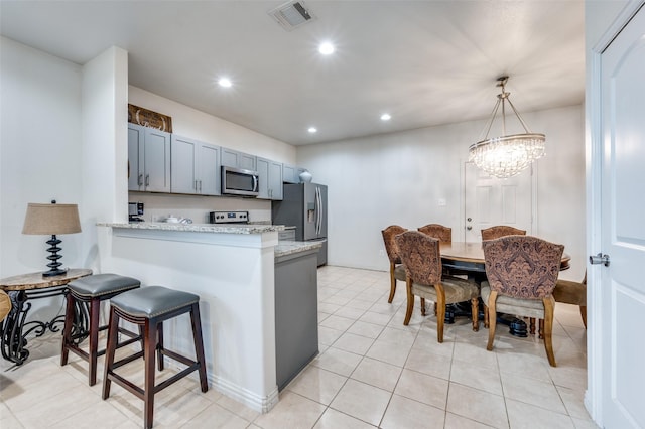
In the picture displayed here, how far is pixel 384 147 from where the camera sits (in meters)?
5.06

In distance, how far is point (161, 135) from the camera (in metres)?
3.05

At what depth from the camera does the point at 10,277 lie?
2119mm

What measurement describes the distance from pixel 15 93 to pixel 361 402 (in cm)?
377

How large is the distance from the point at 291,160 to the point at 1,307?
16.2 feet

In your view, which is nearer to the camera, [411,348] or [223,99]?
[411,348]

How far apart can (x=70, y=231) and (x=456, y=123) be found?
17.2 feet

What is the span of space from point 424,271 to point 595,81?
169cm

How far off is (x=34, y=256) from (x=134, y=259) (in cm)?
113

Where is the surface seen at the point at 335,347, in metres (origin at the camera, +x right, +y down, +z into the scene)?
(0.11, 1.18, 2.26)

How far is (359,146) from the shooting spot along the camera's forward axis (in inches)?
209

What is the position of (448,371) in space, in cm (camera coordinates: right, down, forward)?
(95, 117, 192)

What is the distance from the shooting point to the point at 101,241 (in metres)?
2.46

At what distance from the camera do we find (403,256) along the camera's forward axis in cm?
254

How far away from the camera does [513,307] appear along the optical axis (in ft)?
6.82

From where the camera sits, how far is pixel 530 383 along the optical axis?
1775mm

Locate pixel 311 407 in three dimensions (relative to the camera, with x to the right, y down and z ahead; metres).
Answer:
(-0.06, 1.18, 1.56)

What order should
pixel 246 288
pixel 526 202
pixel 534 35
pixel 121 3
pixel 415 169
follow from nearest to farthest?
pixel 246 288
pixel 121 3
pixel 534 35
pixel 526 202
pixel 415 169

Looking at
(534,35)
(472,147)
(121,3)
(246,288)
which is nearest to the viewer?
(246,288)

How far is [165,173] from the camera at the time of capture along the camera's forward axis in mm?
3102

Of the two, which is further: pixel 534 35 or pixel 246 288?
pixel 534 35

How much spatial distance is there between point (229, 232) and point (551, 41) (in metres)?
3.13
